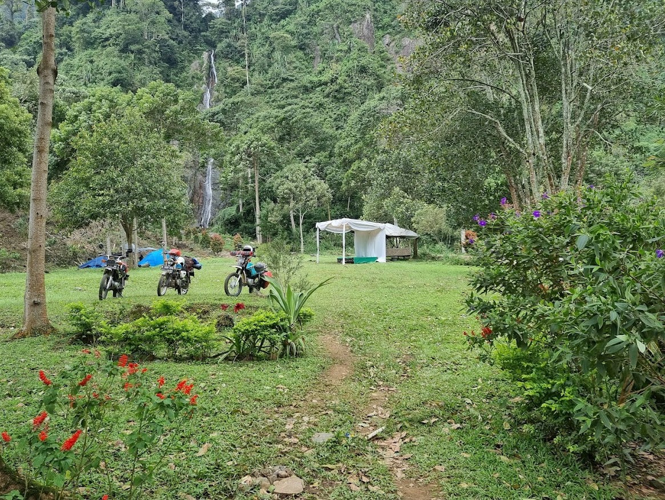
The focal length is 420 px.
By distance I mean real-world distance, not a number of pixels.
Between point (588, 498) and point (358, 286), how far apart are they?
30.7 feet

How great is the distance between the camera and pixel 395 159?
2619 cm

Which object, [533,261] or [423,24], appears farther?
[423,24]

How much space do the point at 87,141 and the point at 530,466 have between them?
56.0ft

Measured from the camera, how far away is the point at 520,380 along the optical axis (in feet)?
9.94

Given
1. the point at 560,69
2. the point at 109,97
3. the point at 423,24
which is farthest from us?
the point at 109,97

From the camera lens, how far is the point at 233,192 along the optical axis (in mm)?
37062

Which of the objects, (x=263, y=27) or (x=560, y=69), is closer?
(x=560, y=69)

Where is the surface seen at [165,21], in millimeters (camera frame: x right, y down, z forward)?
(-20396, -27905, 51906)

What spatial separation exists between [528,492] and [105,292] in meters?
7.96

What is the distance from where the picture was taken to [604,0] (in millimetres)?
8875

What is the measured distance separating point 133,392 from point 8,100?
1673cm

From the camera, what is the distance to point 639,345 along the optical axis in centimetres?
159

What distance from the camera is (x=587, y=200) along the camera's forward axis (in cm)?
257

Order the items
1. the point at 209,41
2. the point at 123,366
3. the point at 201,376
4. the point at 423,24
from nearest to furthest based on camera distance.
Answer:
the point at 123,366, the point at 201,376, the point at 423,24, the point at 209,41

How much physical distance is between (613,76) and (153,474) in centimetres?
1131

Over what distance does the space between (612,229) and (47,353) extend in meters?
5.12

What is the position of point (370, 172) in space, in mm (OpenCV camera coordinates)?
(2605, -5307, 28891)

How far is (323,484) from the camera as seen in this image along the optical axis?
2.45 metres

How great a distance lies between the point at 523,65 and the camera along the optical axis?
30.8ft

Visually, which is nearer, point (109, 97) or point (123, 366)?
point (123, 366)

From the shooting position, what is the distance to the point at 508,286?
3008 mm

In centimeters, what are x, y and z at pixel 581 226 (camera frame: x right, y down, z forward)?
(133, -13, 226)
